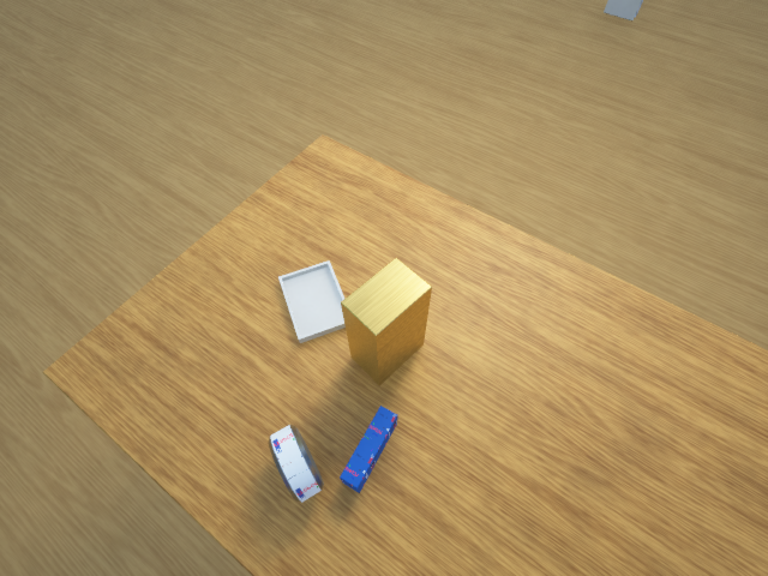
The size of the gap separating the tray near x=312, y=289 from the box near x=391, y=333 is 3.9 centimeters.
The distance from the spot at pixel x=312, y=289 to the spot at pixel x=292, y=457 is 28.3 centimeters.
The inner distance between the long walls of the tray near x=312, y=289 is 7.8 centimeters.
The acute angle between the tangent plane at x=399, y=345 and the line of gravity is 0°.
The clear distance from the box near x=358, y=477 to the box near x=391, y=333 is 4.1 centimeters.
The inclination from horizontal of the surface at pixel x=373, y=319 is 0°.
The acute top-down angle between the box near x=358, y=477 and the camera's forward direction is 31°.
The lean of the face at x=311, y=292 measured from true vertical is 90°.
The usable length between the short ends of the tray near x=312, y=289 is 11.1 centimeters.
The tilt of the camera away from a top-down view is 32°.
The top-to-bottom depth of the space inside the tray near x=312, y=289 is 0.9 centimeters.
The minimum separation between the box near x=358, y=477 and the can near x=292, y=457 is 2.0 centimeters.
